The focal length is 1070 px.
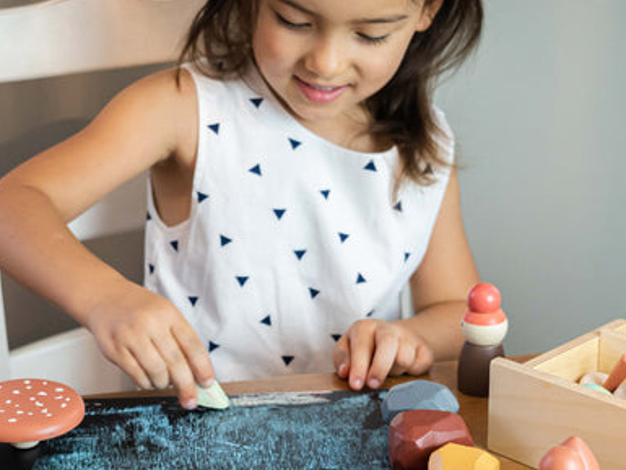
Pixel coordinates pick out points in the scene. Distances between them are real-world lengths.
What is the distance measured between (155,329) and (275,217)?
0.38 meters

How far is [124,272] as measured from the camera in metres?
1.42

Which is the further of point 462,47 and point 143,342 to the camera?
point 462,47

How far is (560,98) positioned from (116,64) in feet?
2.05

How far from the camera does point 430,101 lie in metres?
1.21

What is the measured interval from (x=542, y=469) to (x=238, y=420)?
240 mm

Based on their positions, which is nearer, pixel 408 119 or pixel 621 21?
pixel 408 119

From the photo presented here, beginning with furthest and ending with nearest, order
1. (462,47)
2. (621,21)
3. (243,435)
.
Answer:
(621,21) > (462,47) > (243,435)

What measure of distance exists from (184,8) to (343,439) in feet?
1.99

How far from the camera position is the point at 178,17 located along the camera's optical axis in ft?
3.89

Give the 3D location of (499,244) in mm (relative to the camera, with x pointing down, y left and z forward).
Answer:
(14, -260, 1520)

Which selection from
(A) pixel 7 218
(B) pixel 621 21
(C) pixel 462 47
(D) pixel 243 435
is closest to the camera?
(D) pixel 243 435

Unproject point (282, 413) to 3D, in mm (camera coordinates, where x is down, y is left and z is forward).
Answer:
(133, 23, 792)

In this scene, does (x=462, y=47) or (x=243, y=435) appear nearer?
(x=243, y=435)

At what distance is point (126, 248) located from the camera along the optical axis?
1.41m

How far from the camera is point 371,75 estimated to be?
103 centimetres

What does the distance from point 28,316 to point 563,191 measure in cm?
75

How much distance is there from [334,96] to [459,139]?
444 mm

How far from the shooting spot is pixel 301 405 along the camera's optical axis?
80 centimetres

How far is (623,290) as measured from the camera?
62.0 inches

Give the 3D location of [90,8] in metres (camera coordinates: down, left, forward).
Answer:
(-0.24, 0.23, 1.12)

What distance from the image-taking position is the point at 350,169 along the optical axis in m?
1.18

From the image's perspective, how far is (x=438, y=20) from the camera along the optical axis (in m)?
1.11
